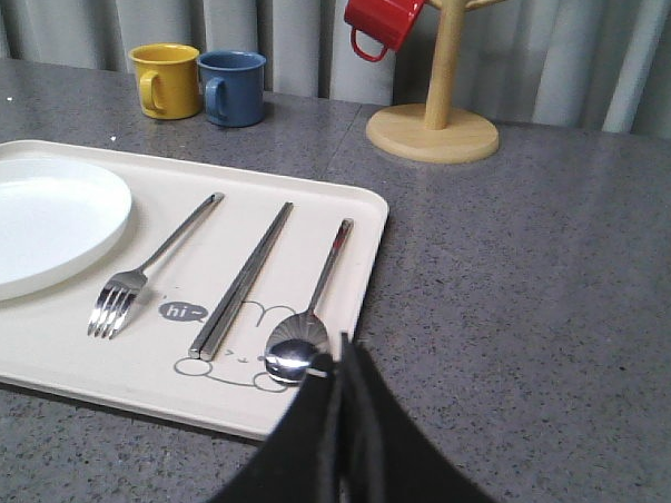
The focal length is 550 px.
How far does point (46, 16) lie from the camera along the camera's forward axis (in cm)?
74.9

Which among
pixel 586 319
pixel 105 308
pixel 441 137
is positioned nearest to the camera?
pixel 105 308

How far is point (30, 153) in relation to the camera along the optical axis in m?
0.526

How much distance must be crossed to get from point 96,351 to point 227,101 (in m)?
0.357

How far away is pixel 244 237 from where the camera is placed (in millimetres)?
430

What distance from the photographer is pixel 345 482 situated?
97 millimetres

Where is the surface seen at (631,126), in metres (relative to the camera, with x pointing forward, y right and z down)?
(0.654, 0.350, -0.148)

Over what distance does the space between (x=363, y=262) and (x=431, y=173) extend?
0.176 meters

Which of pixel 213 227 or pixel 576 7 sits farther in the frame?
pixel 576 7

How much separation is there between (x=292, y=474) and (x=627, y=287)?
15.61 inches

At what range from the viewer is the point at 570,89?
0.643 meters

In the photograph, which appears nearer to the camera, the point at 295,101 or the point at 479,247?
the point at 479,247

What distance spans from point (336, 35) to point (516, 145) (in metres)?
0.262

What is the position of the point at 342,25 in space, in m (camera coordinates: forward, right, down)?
(0.676, 0.008, -0.280)

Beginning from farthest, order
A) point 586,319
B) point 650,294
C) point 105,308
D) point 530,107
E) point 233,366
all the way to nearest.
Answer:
point 530,107
point 650,294
point 586,319
point 105,308
point 233,366

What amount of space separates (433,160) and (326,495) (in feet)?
1.704

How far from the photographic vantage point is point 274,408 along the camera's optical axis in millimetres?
297

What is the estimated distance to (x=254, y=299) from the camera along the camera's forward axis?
0.371 meters

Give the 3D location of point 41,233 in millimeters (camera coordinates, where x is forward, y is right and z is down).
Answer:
(415, -221, -14)

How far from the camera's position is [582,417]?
0.996 ft

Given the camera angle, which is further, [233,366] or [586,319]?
[586,319]

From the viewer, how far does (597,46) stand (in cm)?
62.5

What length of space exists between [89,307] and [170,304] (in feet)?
0.166
